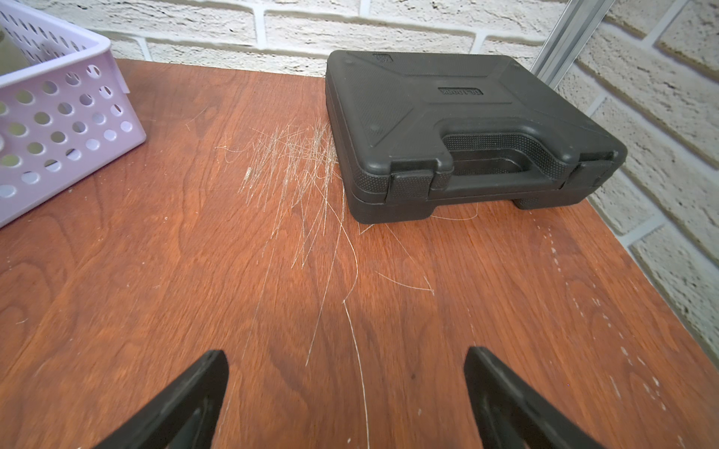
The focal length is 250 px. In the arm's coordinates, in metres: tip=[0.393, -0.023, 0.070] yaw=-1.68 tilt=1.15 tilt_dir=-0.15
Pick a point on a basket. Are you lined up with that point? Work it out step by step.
Basket: at (71, 125)
Where the gripper would land if it went straight down: (342, 390)
Offset right in the picture: about -0.213 m
Offset up in the picture: about 0.151 m
Picture right, in the arm's axes = (cos(yaw), sin(yaw)) = (cos(-1.68), sin(-1.68)) = (-0.109, -0.994)
Picture up, in the arm's axes = (-sin(yaw), cos(yaw)) = (0.994, -0.109)
Move = offset right * picture right + offset up * picture up = -0.213 * (-0.109, -0.994) + 0.151 * (0.994, -0.109) = (0.173, 0.195) m
Goal = tip + move = (0.393, -0.023) + (0.173, 0.195) = (0.566, 0.172) m
Length of the move = sqrt(0.173^2 + 0.195^2) = 0.261 m
Lined up (within 0.02 m)? 0.261 >= 0.02, so no
